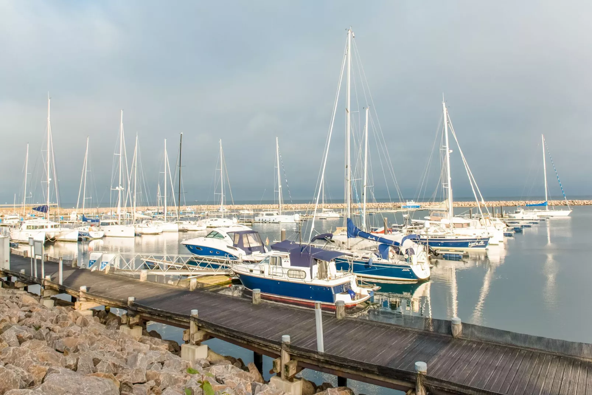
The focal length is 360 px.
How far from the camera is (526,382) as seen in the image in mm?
7445

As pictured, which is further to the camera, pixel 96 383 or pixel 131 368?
pixel 131 368

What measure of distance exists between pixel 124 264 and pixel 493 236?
40340 mm

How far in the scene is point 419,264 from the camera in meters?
25.0

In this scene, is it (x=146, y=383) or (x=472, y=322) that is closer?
(x=146, y=383)

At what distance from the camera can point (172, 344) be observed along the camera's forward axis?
13391mm

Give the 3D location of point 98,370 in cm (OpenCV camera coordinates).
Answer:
(-473, 413, 857)

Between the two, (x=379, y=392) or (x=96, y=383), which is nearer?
(x=96, y=383)

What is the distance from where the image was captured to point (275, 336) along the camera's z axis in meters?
10.4

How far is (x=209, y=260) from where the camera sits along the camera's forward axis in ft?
89.2

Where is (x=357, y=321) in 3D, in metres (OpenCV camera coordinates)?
(1.99, 3.98, 11.52)

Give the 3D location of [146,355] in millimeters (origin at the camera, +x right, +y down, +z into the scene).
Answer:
(-4298, 4531, 10258)

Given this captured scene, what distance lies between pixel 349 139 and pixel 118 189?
4641cm

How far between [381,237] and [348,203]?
361 cm

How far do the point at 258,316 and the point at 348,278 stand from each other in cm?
658

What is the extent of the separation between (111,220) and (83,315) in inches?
1911

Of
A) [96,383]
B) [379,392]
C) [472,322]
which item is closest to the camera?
[96,383]

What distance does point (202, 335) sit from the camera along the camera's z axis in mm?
11500

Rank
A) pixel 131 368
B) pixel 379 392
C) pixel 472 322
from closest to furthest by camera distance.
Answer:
1. pixel 131 368
2. pixel 379 392
3. pixel 472 322

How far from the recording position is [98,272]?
2000 cm

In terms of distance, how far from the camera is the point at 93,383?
7.43 m

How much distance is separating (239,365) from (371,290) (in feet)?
29.5

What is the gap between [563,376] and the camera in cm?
758
